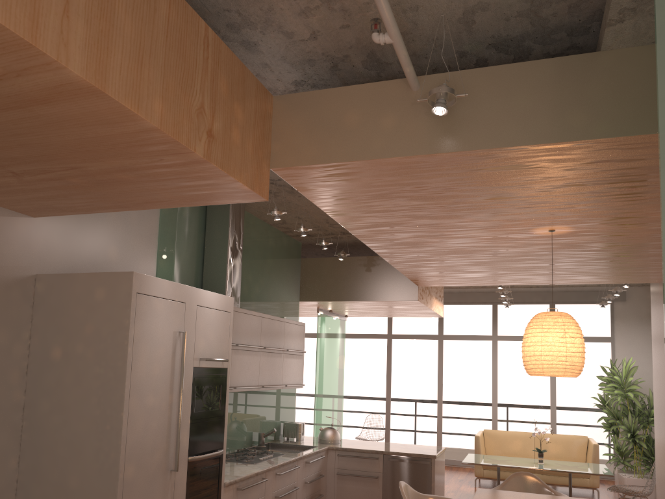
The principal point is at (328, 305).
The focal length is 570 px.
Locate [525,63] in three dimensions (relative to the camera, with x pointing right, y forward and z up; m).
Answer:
(0.90, 2.63, 1.11)

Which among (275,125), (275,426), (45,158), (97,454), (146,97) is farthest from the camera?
(275,426)

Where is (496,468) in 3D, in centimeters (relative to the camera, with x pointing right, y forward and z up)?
(260, 885, -252)

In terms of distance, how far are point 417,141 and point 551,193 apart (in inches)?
38.7

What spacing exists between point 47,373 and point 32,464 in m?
0.53

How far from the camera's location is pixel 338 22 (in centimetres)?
272

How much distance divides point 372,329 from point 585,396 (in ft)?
13.5

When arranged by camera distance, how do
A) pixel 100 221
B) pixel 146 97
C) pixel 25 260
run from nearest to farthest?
pixel 146 97 → pixel 25 260 → pixel 100 221

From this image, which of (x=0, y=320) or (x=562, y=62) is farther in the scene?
(x=0, y=320)

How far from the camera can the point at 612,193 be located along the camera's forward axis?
321 cm

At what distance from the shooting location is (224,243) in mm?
5180

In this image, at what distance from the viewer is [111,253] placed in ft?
13.6

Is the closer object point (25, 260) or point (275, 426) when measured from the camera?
point (25, 260)

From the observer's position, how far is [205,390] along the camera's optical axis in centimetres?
401

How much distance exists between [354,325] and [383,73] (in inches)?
347

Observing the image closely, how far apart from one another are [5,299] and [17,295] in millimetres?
88

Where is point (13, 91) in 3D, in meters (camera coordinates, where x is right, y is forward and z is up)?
(-1.02, 1.85, 0.69)

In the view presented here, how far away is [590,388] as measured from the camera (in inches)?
403

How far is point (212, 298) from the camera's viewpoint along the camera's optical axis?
410 centimetres

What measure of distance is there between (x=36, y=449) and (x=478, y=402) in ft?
28.9

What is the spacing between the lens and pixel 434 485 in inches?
235

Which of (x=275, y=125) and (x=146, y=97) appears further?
(x=275, y=125)

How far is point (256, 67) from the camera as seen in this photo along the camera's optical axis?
316 centimetres
